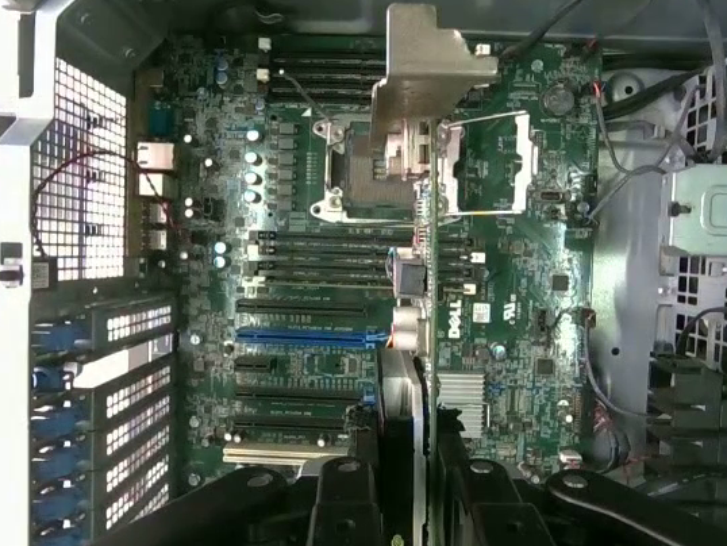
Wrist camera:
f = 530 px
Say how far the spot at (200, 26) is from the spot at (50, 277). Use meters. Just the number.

0.204

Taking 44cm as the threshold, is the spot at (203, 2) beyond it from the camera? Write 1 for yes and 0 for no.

0

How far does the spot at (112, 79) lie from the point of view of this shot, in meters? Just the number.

0.312

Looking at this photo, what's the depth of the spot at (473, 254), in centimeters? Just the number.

34.6

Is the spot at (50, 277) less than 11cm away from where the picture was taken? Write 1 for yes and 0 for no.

0

